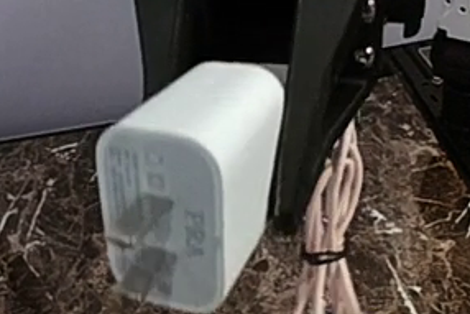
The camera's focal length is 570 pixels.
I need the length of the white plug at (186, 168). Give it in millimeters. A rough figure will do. 54
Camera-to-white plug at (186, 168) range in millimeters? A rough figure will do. 101
